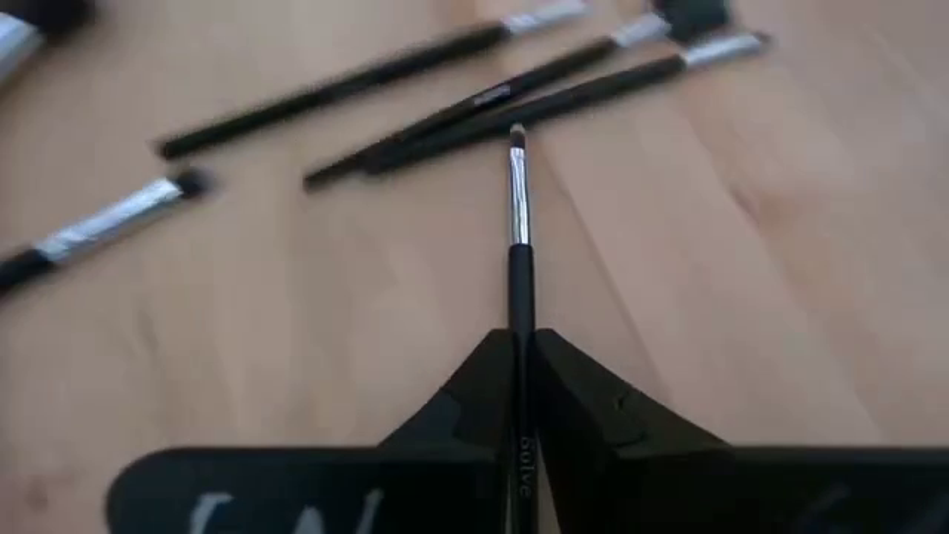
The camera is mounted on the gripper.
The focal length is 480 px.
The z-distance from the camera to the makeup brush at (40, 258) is 92 mm.
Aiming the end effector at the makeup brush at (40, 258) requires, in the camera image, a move up.
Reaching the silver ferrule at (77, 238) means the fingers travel 90 mm left, 29 mm up and 6 mm back.
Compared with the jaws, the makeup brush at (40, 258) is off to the left.
